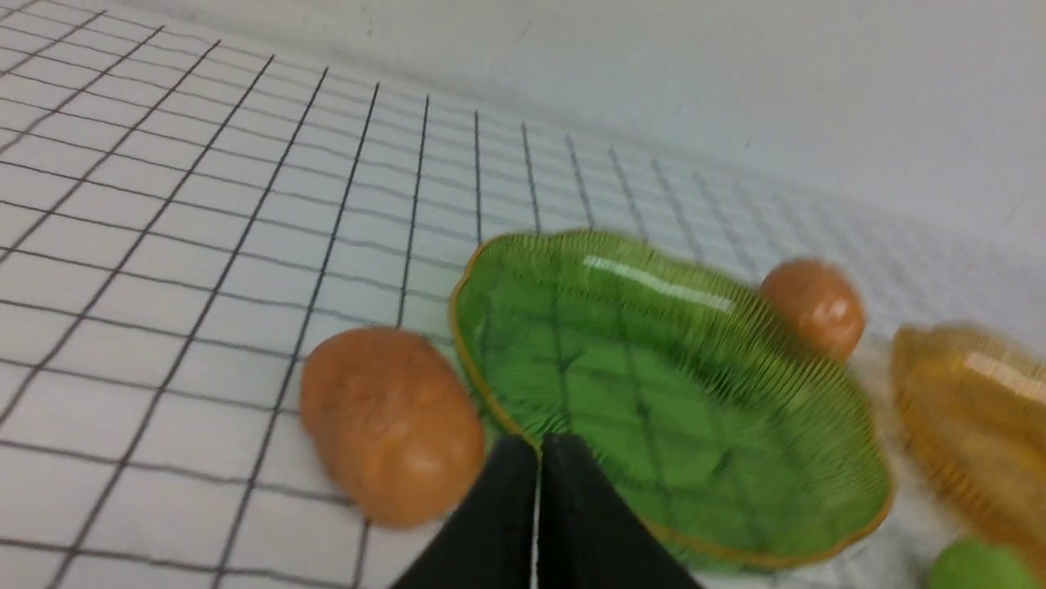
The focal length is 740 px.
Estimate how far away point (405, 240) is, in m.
0.488
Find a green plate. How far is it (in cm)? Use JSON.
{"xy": [626, 350], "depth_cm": 46.2}
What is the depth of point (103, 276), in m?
0.367
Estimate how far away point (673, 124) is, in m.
0.784
